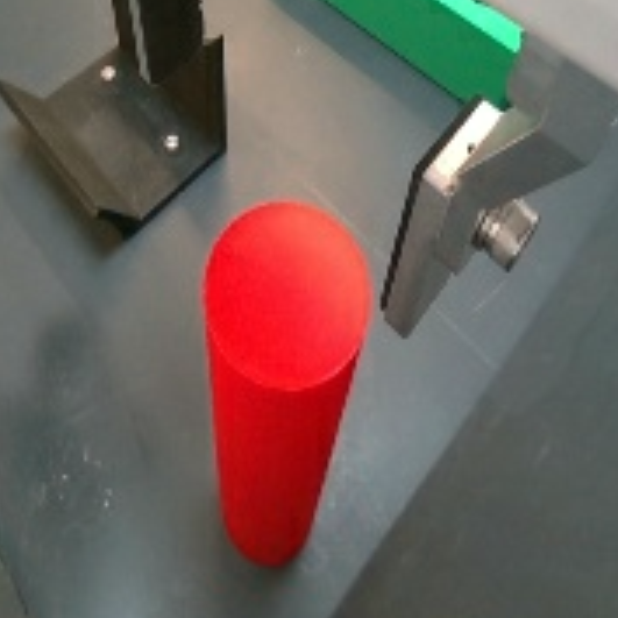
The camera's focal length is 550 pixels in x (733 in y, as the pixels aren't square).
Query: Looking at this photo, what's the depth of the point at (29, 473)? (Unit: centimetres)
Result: 27.8 cm
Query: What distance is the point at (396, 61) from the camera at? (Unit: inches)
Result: 17.2 in
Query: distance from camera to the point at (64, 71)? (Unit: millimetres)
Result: 401 mm
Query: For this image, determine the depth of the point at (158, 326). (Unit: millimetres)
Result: 320 mm
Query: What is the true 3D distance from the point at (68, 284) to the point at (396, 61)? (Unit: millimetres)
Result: 283 mm
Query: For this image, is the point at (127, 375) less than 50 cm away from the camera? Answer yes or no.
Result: Yes
